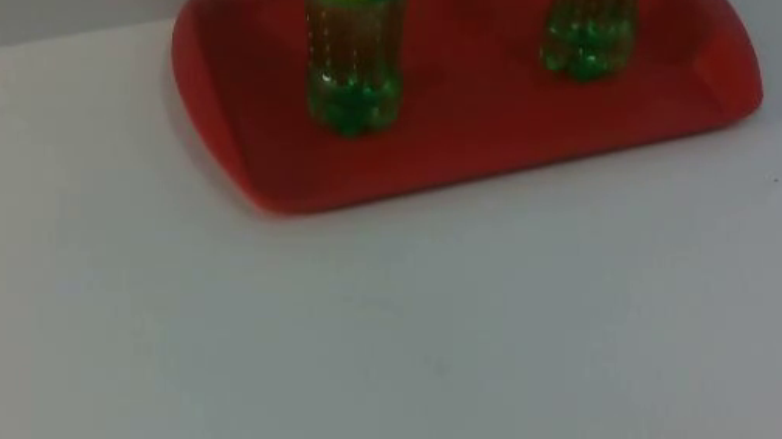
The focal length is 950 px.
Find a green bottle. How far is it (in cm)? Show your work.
Pixel: (354, 5)
Opposite edges: (309, 53), (399, 53)
Span in pixels = 399 - 309 = 90 px
True span: about 5.6 cm
Depth = focal length * true span / span in pixels = 950 * 5.6 / 90 = 59.1 cm
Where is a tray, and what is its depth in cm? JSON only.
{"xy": [484, 114], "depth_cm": 63.5}
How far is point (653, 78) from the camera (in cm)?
65.6
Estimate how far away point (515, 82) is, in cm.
65.6
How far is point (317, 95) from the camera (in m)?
0.615
